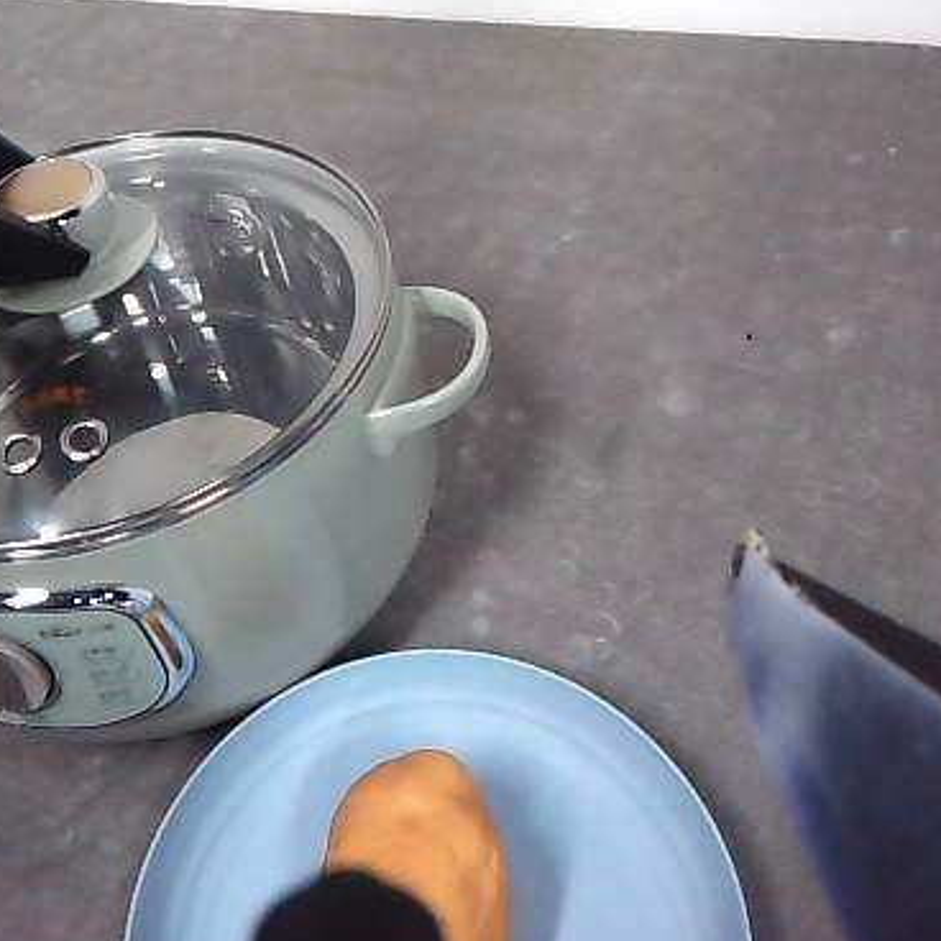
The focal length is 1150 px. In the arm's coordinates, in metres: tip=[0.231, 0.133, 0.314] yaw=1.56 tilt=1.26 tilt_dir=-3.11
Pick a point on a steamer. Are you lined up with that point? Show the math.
Steamer: pixel (262, 512)
Going straight down, the gripper lands: below the image
Offset right in the image ≈ -0.045 m
Offset up in the image ≈ 0.178 m
Image right, in the arm's axes = (cos(yaw), sin(yaw)) = (cos(1.56), sin(1.56)) = (0.011, 1.000)
Image up, in the arm's axes = (-sin(yaw), cos(yaw)) = (-1.000, 0.011)
Move = offset right × image right + offset up × image up = -0.045 × (0.011, 1.000) + 0.178 × (-1.000, 0.011) = (-0.178, -0.043) m
Goal = tip + move = (0.231, 0.133) + (-0.178, -0.043) = (0.053, 0.090) m
Length of the move = √((-0.178)² + (-0.043)²) = 0.183 m
Lined up (within 0.02 m)? 0.183 ≥ 0.02, so no
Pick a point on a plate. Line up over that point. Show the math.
Plate: pixel (643, 819)
Going straight down, the gripper lands: below the image
Offset right in the image ≈ 0.075 m
Offset up in the image ≈ 0.121 m
Image right, in the arm's axes = (cos(yaw), sin(yaw)) = (cos(1.56), sin(1.56)) = (0.011, 1.000)
Image up, in the arm's axes = (-sin(yaw), cos(yaw)) = (-1.000, 0.011)
Move = offset right × image right + offset up × image up = 0.075 × (0.011, 1.000) + 0.121 × (-1.000, 0.011) = (-0.120, 0.076) m
Goal = tip + move = (0.231, 0.133) + (-0.120, 0.076) = (0.111, 0.209) m
Length of the move = √((-0.120)² + 0.076²) = 0.142 m
Already lined up (within 0.02 m)? 0.142 ≥ 0.02, so no
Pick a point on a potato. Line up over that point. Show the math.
Potato: pixel (425, 839)
Going straight down, the gripper lands: below the image
Offset right in the image ≈ 0.001 m
Offset up in the image ≈ 0.093 m
Image right, in the arm's axes = (cos(yaw), sin(yaw)) = (cos(1.56), sin(1.56)) = (0.011, 1.000)
Image up, in the arm's axes = (-sin(yaw), cos(yaw)) = (-1.000, 0.011)
Move = offset right × image right + offset up × image up = 0.001 × (0.011, 1.000) + 0.093 × (-1.000, 0.011) = (-0.093, 0.002) m
Goal = tip + move = (0.231, 0.133) + (-0.093, 0.002) = (0.138, 0.135) m
Length of the move = √((-0.093)² + 0.002²) = 0.093 m
Already lined up (within 0.02 m)? 0.093 ≥ 0.02, so no
